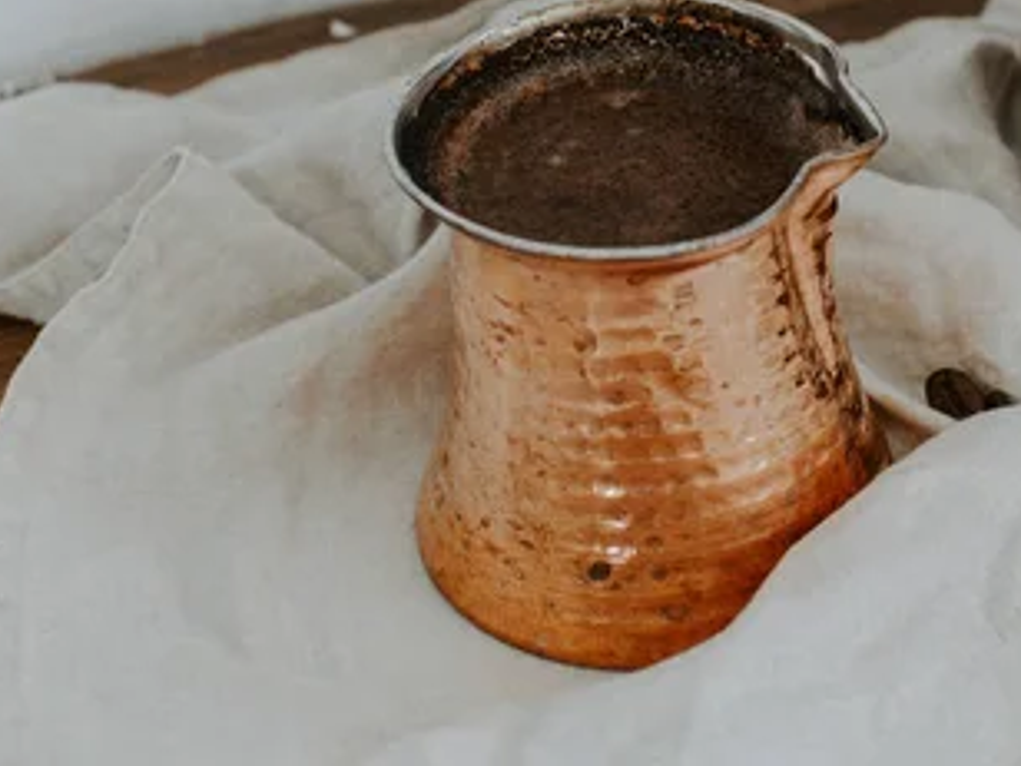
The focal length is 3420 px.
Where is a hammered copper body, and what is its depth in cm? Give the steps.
Position in the image: (641, 399)
Endpoints: (561, 658), (754, 8)
Span in pixels = sqrt((754 - 561)^2 + (658 - 8)^2) = 678 px
Physical span ≈ 11.6 cm
Distance from the camera = focal length * physical span / span in pixels = 3420 * 11.6 / 678 = 58.5 cm
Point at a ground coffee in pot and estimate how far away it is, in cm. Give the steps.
Position in the image: (631, 130)
Endpoints: (412, 164), (843, 107)
Span in pixels = sqrt((843 - 412)^2 + (164 - 107)^2) = 435 px
Physical span ≈ 7.6 cm
Distance from the camera = focal length * physical span / span in pixels = 3420 * 7.6 / 435 = 59.8 cm
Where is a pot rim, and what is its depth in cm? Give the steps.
Position in the image: (598, 11)
Endpoints: (386, 137), (870, 104)
Span in pixels = sqrt((870 - 386)^2 + (137 - 104)^2) = 485 px
Physical span ≈ 8.5 cm
Distance from the camera = focal length * physical span / span in pixels = 3420 * 8.5 / 485 = 59.9 cm
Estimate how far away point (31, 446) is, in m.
0.64
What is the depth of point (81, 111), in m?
0.73
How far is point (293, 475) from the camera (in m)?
0.64
